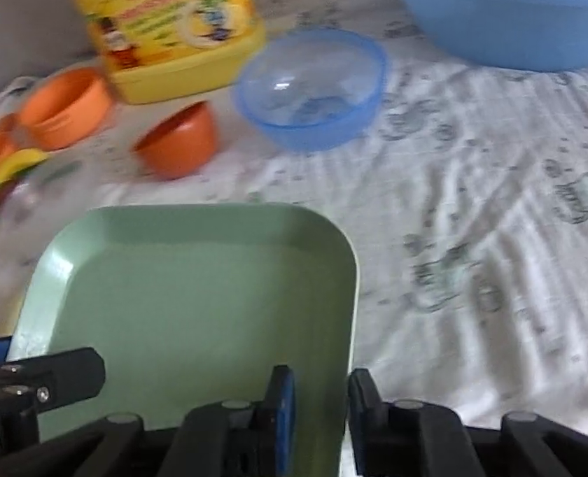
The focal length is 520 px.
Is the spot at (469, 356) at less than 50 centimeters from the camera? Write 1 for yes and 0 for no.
1
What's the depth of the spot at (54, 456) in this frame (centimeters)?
About 7.4 centimeters
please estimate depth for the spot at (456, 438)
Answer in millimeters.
About 81 millimeters
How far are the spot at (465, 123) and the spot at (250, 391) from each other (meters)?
About 0.254 meters
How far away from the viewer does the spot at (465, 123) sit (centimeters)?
About 33.8 centimeters
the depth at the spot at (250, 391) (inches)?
About 6.4 inches
